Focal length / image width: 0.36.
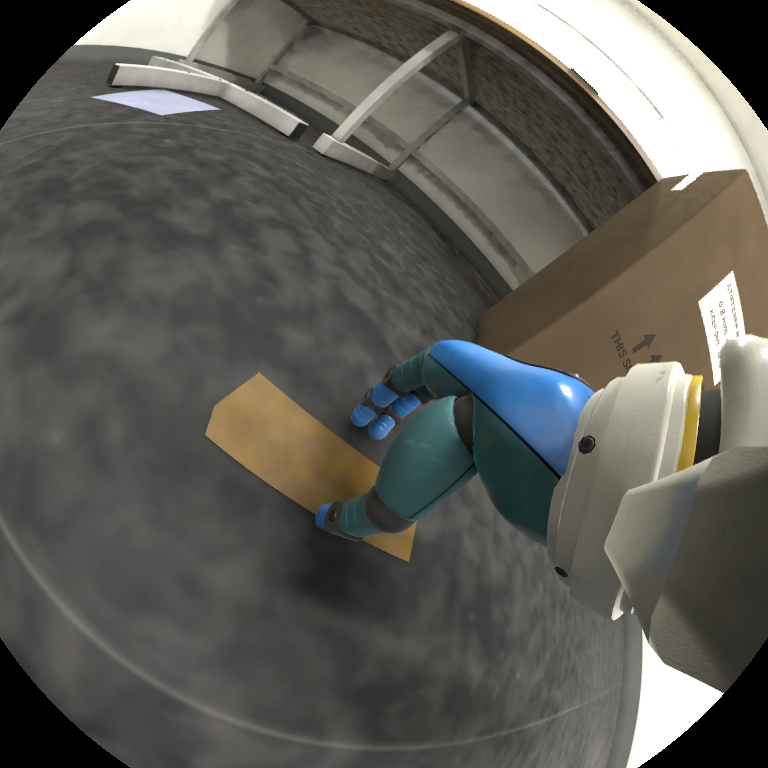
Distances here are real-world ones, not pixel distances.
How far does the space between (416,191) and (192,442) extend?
167.3 centimetres

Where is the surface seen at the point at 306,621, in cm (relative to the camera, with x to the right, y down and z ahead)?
(-4.3, 13.3, 11.1)

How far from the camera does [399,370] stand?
16.3cm

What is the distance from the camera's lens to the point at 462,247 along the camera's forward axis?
141.7cm

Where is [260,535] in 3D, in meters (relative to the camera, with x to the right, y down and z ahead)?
(-0.068, 0.083, 0.126)

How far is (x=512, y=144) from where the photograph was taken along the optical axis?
996 mm

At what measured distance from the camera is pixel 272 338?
206mm

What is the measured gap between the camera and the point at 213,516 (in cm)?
11.4

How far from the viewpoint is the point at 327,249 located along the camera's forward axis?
0.347 m

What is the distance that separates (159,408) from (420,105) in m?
1.870

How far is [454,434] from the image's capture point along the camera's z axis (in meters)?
0.081

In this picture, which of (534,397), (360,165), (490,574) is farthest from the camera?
(360,165)

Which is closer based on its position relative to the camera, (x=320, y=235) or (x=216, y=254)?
(x=216, y=254)

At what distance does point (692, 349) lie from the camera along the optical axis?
0.885 ft

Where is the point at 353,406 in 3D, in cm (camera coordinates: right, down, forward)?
(-2.5, 1.9, 23.0)

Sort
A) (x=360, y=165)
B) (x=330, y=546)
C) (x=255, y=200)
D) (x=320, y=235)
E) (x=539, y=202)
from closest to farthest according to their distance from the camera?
(x=330, y=546)
(x=255, y=200)
(x=320, y=235)
(x=360, y=165)
(x=539, y=202)

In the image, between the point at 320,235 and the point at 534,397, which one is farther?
the point at 320,235

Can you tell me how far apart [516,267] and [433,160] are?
78.5 cm

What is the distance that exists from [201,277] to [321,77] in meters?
2.115

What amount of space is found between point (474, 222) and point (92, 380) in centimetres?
167.1

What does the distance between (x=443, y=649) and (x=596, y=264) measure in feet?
1.929

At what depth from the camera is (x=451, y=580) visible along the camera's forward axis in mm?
195
